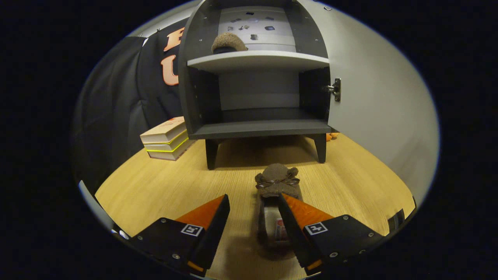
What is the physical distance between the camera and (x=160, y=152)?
379mm

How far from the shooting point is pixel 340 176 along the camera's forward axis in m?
0.260

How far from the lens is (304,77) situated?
0.368 metres

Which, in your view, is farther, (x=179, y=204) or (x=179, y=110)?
(x=179, y=110)

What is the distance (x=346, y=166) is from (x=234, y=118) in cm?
36.6

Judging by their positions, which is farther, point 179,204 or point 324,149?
point 324,149

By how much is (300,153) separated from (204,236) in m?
0.363

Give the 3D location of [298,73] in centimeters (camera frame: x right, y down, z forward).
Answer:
(18.2, -32.9, 41.5)

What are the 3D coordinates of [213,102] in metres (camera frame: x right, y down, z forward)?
(-0.131, -0.162, 0.390)

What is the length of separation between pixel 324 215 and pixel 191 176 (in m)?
0.322

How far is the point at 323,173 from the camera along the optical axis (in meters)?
0.281

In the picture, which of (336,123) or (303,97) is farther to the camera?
(303,97)

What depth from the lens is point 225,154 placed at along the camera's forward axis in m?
0.399

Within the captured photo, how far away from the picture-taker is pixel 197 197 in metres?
0.242

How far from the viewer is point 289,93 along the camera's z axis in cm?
46.5

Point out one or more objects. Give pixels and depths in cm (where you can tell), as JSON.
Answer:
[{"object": "open shoe cabinet", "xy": [256, 128], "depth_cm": 26.8}, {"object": "brown shoe", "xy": [277, 179]}, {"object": "wooden floor", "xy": [164, 182], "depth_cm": 27.9}]

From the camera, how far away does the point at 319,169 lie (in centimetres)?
29.4

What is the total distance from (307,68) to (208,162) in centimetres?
42.6
